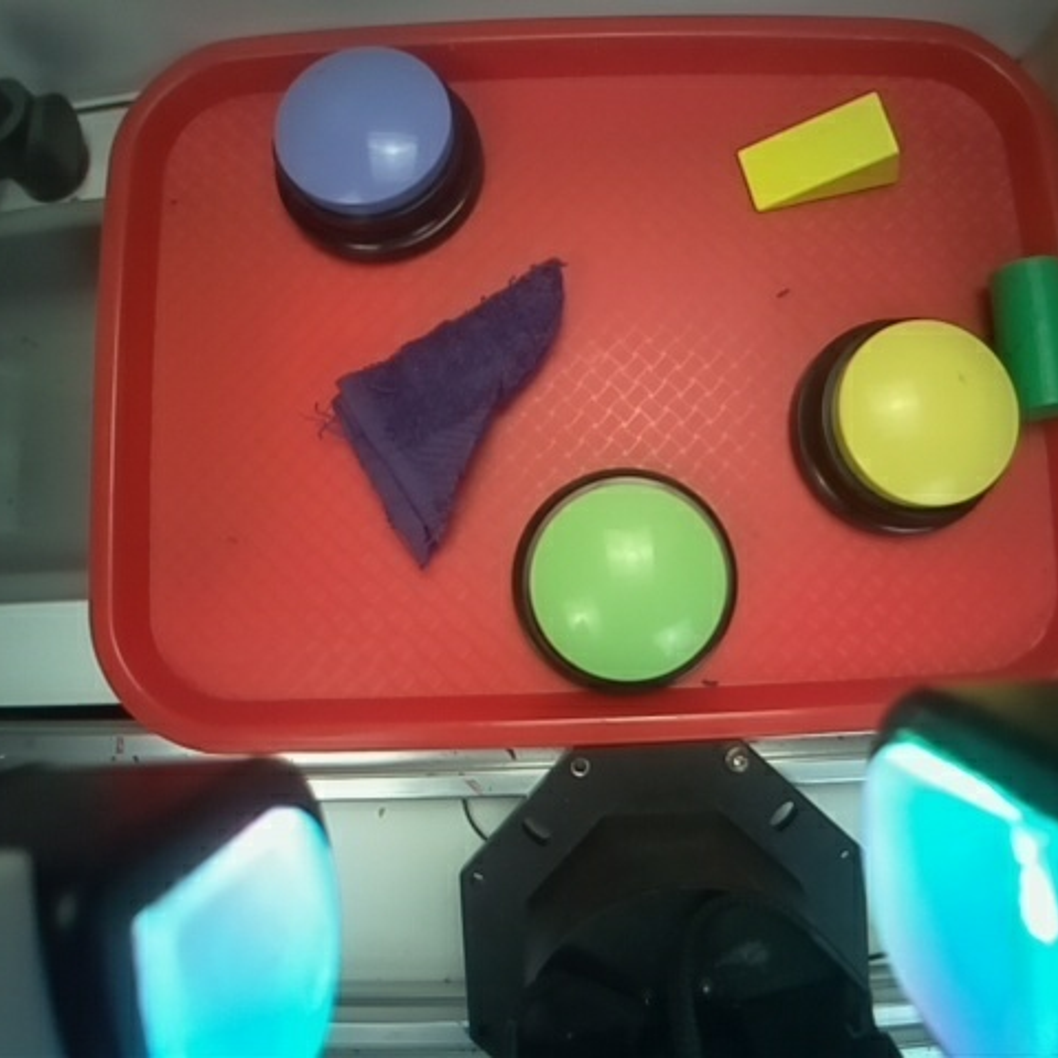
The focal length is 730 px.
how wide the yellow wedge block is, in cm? 3.7 centimetres, roughly.
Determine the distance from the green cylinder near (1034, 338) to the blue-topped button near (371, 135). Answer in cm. About 29.7 centimetres apart.
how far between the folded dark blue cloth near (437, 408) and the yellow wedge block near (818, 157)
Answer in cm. Looks like 20.3 centimetres.
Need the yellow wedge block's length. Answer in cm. I'd say 7.0 centimetres.
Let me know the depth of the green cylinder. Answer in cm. The depth is 30.6 centimetres.
